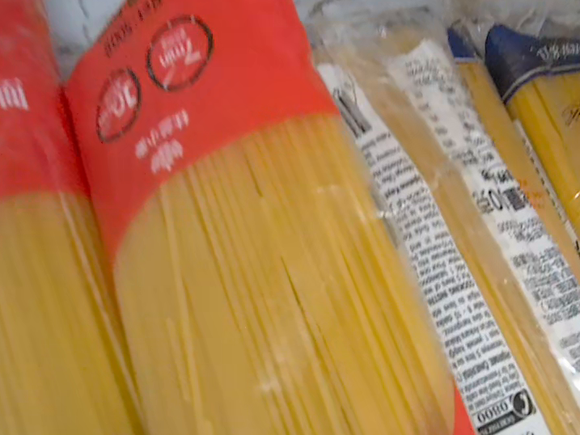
<question>Given 7 cm, is the point at (344,289) nearer the camera than that? Answer yes or no.</question>
<answer>no</answer>
<question>Work out whether the point at (103,340) or the point at (155,422) is the more distant one. Reply in plain English.</question>
<answer>Of the point at (103,340) and the point at (155,422), the more remote from the camera is the point at (103,340).</answer>
<question>How far into the scene is the point at (234,352), counting from the camera? Round it. Reply in plain English.</question>
<answer>The depth of the point at (234,352) is 13 cm.</answer>
<question>Camera-to-point at (493,90) range? Round it. Reply in plain English.</question>
<answer>Measured from the camera, the point at (493,90) is 25 cm away.</answer>
<question>Give me the depth of the point at (526,378). Round it. Reply in plain English.</question>
<answer>From the viewpoint of this photo, the point at (526,378) is 14 cm away.</answer>
<question>9 cm — is the point at (368,344) closer than that to the camera? Answer yes or no.</question>
<answer>no</answer>
<question>How far apart, point to point, are the point at (368,344) and the point at (493,90)? Round it. Reply in plain English.</question>
<answer>A straight line from the point at (368,344) to the point at (493,90) would be 16 cm long.</answer>
<question>Next, the distance between the point at (234,352) and the point at (103,340). Round it. Reply in plain English.</question>
<answer>As the crow flies, the point at (234,352) to the point at (103,340) is 6 cm.</answer>
